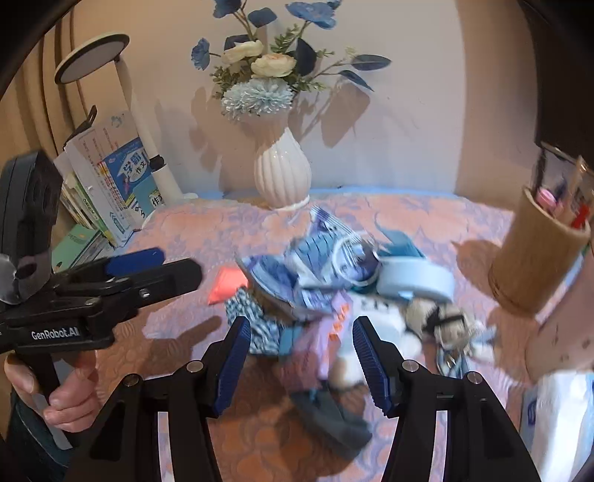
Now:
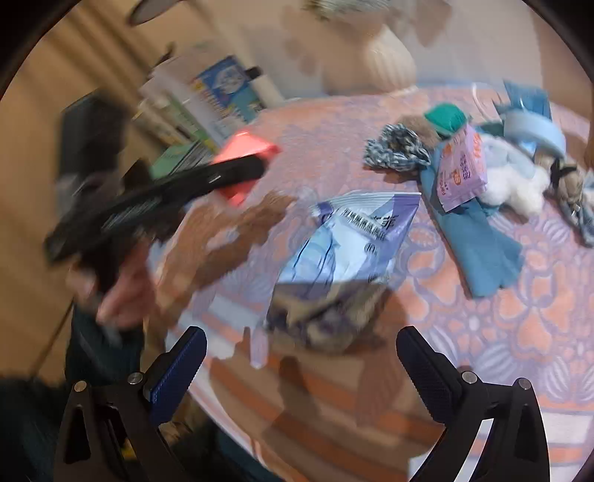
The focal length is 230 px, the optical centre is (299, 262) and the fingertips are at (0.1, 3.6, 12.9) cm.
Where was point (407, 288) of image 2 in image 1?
[254, 460]
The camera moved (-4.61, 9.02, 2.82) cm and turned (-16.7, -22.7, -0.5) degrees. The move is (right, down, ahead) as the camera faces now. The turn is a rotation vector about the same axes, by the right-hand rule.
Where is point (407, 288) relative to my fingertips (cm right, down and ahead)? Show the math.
Same point in image 1: (254, 460)
Lens distortion: too large to triangulate
Estimated depth ≈ 13.6 cm
Right of the camera ≈ 7.0 cm
Down from the camera ≈ 1.7 cm
From the fingertips = (right, down, depth) − fingertips = (7.0, 1.7, 13.6) − (0.1, 3.6, 12.9) = (6.9, -1.9, 0.7) cm
Would the fingertips close on that exact spot? no
